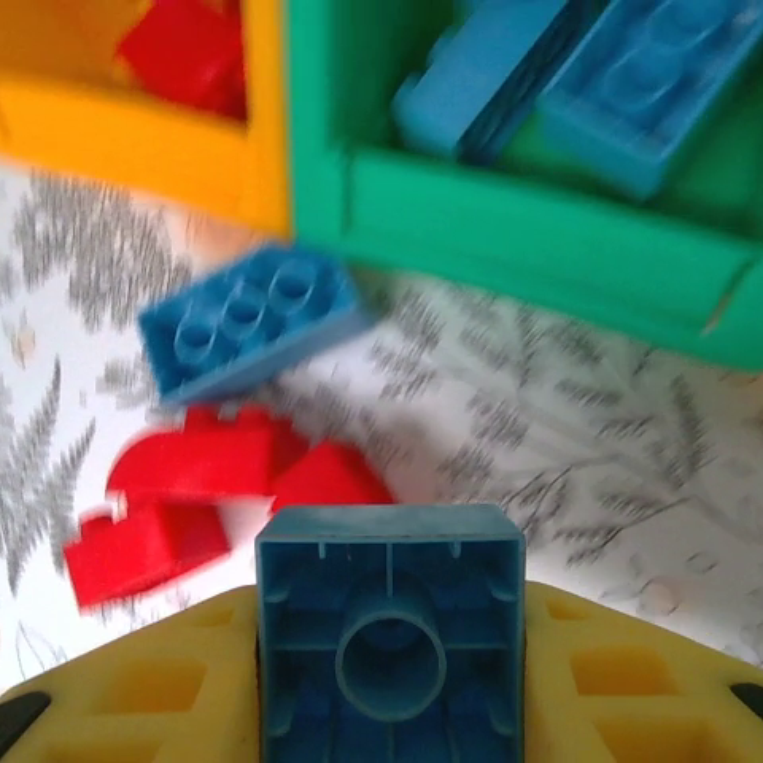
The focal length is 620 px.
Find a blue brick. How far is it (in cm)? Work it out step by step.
Location: (391, 604)
Endpoints: (259, 634), (522, 634)
Span in pixels = 522 - 259 = 263 px
Real span: about 3.2 cm
Distance from the camera = focal length * real span / span in pixels = 620 * 3.2 / 263 = 7.5 cm
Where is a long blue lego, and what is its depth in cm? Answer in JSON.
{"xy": [649, 72], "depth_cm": 13.6}
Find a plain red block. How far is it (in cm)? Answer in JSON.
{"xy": [126, 557], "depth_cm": 16.4}
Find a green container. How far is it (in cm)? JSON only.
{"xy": [712, 271], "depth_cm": 13.0}
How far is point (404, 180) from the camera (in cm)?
14.7
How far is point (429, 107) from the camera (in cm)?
16.1
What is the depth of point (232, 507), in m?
0.191
